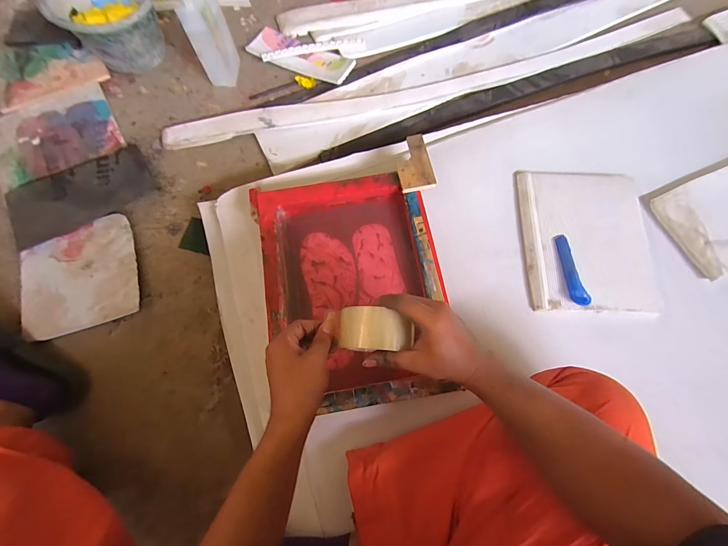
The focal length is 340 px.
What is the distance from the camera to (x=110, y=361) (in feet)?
2.109

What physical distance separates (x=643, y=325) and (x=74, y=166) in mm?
1193

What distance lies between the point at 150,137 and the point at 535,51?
3.177ft

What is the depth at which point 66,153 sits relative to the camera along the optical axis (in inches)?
29.74

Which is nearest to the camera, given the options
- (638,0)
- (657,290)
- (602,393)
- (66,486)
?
(602,393)

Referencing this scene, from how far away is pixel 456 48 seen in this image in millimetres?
867

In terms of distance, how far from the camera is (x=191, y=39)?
0.725 metres

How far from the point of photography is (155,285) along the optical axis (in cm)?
68.7

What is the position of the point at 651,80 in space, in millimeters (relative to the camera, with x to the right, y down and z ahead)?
(629, -422, 738)

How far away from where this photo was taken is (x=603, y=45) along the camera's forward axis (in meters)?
0.848

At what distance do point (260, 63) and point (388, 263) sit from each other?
0.625 meters

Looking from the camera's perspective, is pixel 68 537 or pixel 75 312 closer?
pixel 68 537

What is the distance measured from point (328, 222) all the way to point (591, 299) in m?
0.497

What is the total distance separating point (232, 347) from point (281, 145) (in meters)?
0.459

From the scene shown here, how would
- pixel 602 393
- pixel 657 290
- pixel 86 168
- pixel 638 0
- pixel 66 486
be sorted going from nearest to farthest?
pixel 602 393
pixel 66 486
pixel 657 290
pixel 86 168
pixel 638 0

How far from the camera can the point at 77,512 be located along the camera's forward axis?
1.455 ft

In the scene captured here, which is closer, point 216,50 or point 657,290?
point 657,290

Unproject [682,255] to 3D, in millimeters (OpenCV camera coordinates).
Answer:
(592, -32, 626)

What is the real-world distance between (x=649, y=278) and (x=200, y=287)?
34.13 inches

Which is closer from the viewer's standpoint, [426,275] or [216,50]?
[426,275]

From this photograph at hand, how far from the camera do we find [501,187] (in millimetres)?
691

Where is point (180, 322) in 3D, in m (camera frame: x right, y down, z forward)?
(-0.363, 0.097, 0.666)

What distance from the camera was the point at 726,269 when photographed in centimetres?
60.3
